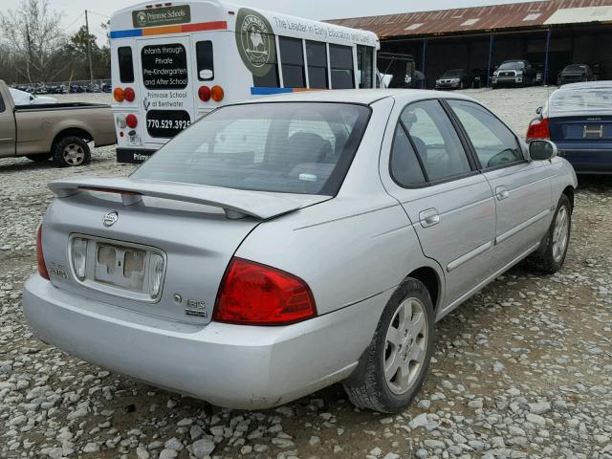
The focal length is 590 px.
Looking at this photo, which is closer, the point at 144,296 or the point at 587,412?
the point at 144,296

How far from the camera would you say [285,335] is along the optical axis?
84.5 inches

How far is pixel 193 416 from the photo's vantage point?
9.41 feet

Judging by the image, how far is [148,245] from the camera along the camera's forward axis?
2330 millimetres

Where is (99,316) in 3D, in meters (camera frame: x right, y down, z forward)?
(-0.85, 0.36, 2.44)

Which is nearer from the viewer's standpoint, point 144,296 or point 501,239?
point 144,296

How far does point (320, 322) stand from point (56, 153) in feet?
35.9

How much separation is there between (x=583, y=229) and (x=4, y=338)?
18.4 ft

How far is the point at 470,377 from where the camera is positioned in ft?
10.6

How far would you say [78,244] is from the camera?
261 centimetres

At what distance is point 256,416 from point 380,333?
30.4 inches

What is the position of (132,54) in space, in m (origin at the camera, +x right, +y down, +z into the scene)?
(-2.73, -2.75, 9.29)

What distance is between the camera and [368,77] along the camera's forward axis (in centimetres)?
1191

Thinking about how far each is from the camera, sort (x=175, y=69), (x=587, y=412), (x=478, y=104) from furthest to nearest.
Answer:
(x=175, y=69)
(x=478, y=104)
(x=587, y=412)

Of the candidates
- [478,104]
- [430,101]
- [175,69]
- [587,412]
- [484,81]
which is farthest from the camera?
[484,81]

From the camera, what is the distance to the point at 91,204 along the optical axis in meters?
2.63

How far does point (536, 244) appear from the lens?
178 inches

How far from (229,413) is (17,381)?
4.27 ft

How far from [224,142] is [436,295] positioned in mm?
1404

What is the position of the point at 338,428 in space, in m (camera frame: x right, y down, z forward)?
(0.15, 0.93, 2.74)

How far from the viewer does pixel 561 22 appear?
106 ft

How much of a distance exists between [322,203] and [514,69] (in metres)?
31.6

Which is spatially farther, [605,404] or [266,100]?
[266,100]
